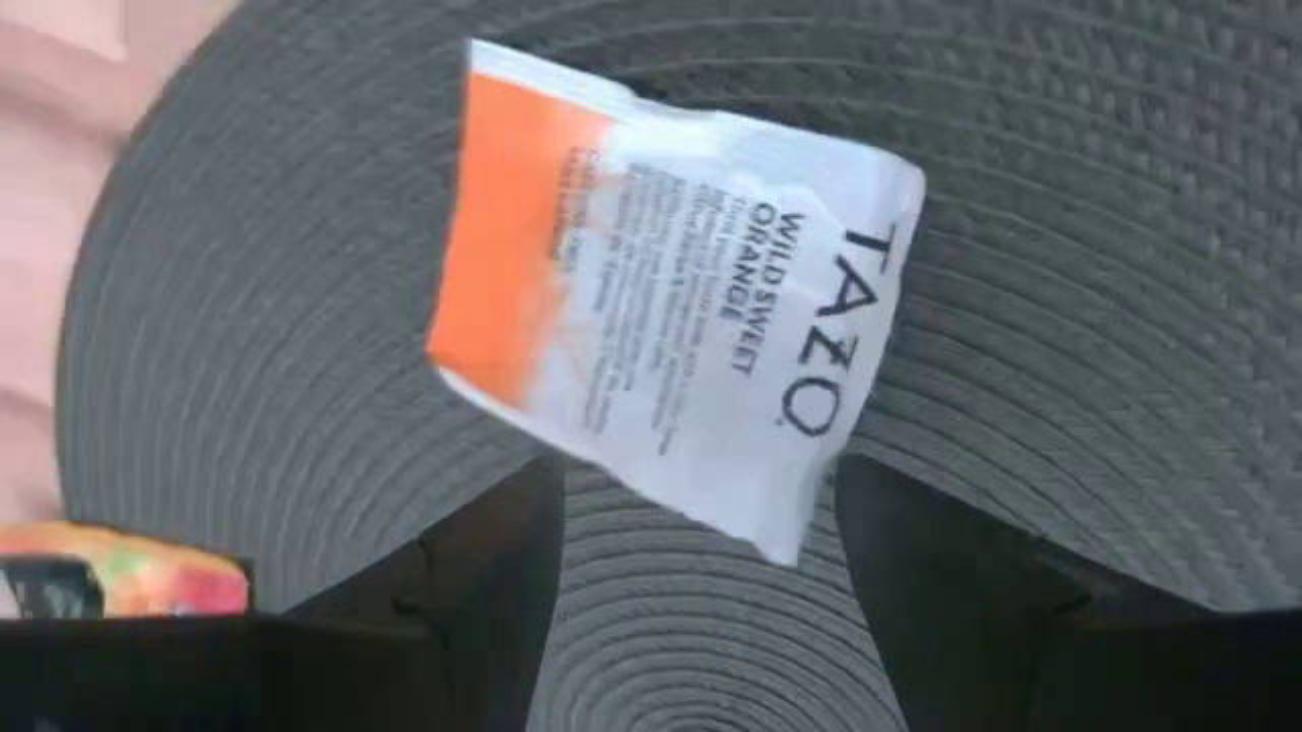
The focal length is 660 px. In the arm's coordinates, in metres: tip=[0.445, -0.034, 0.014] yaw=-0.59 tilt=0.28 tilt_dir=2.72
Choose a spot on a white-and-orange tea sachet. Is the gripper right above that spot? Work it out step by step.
White-and-orange tea sachet: at (672, 306)
Going straight down, the gripper lands at: (713, 468)
Gap right in the picture: about -0.008 m
Gap up in the picture: about 0.028 m
Picture right, in the arm's axes = (cos(yaw), sin(yaw)) = (cos(-0.59), sin(-0.59)) = (0.831, -0.556)
Picture up, in the arm's axes = (-sin(yaw), cos(yaw)) = (0.556, 0.831)
Move = gap right * picture right + gap up * picture up = -0.008 * (0.831, -0.556) + 0.028 * (0.556, 0.831) = (0.009, 0.028) m
New position = tip + move = (0.445, -0.034) + (0.009, 0.028) = (0.454, -0.006) m
Length of the move = sqrt(0.009^2 + 0.028^2) = 0.029 m
Lined up (within 0.02 m)? 0.029 >= 0.02, so no
